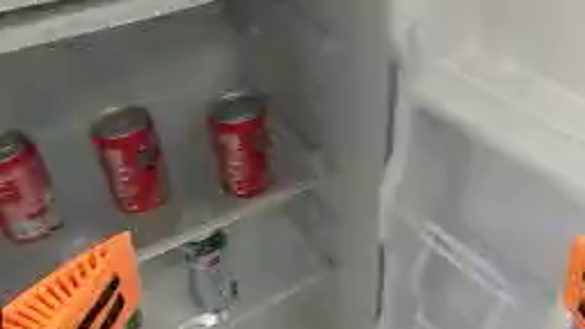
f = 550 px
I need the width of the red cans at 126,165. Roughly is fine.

5 centimeters

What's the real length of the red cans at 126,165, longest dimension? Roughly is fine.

11 centimeters

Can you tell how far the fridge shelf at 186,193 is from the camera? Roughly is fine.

62 centimeters

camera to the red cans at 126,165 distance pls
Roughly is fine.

53 centimeters

